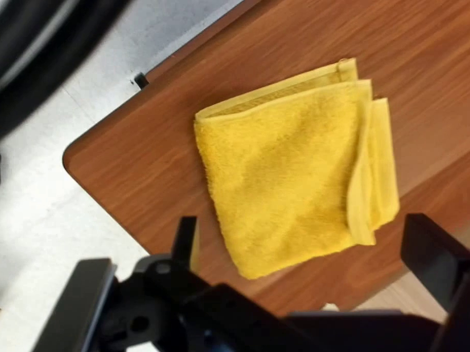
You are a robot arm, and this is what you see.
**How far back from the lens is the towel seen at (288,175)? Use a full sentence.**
The range from the camera to the towel seen at (288,175) is 34.3 centimeters.

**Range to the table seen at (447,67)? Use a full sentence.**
The photo places the table seen at (447,67) at a depth of 35.3 centimeters.

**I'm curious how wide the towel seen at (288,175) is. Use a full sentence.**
Side to side, the width of the towel seen at (288,175) is about 17.5 centimeters.

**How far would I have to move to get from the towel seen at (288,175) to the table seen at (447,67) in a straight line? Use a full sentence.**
The direct distance between the towel seen at (288,175) and the table seen at (447,67) works out to 18.2 centimeters.

